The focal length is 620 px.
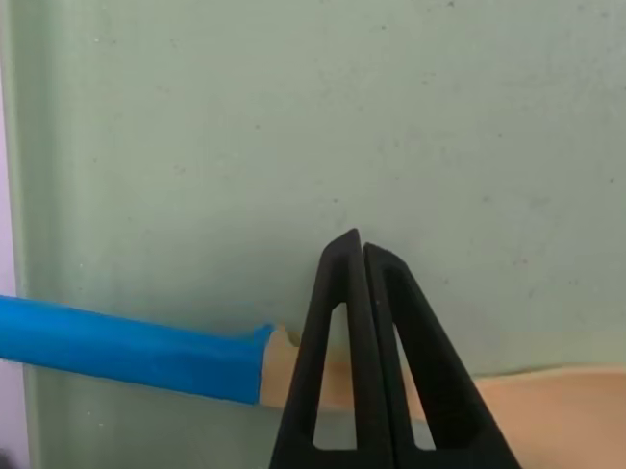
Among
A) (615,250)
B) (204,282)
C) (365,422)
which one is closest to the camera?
(365,422)

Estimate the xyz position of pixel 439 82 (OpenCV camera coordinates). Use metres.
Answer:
(0.025, -0.029, 0.123)

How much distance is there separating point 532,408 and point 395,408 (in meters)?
0.047

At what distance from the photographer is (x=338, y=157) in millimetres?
129

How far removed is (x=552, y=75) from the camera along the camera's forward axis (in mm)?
118

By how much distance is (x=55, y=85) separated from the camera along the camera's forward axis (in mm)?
142

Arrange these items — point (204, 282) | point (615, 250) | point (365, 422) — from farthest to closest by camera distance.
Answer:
1. point (204, 282)
2. point (615, 250)
3. point (365, 422)

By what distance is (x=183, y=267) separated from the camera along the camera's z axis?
0.460 ft

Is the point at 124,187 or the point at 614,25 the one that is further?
the point at 124,187

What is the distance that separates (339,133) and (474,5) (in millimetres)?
35

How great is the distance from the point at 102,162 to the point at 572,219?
10.1 centimetres

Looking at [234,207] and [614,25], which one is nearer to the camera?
[614,25]

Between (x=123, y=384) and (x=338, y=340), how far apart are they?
2.11 inches

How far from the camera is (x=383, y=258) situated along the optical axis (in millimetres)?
123

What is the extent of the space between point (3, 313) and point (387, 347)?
0.090 m

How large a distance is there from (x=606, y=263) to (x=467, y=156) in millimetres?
34

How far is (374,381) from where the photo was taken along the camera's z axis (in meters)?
0.103

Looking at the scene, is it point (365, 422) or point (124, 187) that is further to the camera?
point (124, 187)

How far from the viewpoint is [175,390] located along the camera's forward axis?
13.4 cm

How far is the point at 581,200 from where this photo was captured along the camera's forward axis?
119 mm

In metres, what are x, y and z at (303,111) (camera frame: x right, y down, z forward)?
(-0.002, -0.025, 0.130)

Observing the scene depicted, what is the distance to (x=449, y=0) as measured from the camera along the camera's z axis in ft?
0.397

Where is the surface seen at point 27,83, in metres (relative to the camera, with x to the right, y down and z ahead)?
(-0.063, -0.033, 0.139)
